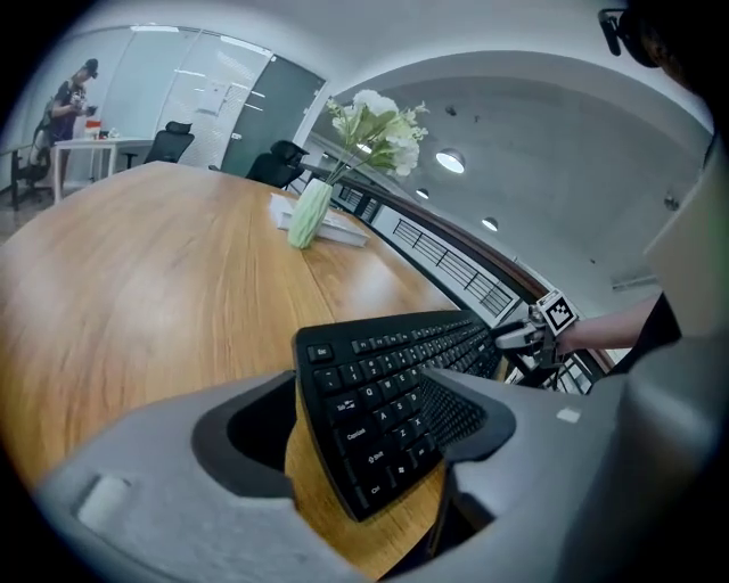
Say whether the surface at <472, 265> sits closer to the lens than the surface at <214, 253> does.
No
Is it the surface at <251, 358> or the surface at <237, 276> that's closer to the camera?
The surface at <251, 358>
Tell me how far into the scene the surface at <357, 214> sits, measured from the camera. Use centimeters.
117.7 cm
